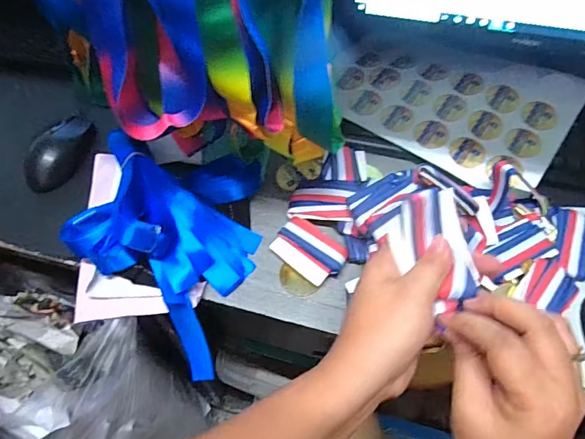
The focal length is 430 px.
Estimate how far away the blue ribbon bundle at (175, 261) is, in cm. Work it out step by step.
Edge pixels: (259, 169), (187, 361)
Physical size ~ 21.9 cm
Size in the image = sqrt((259 - 187)**2 + (361 - 169)**2) = 205 px
Depth = focal length * physical size / size in the image = 430 * 21.9 / 205 = 45.9 cm
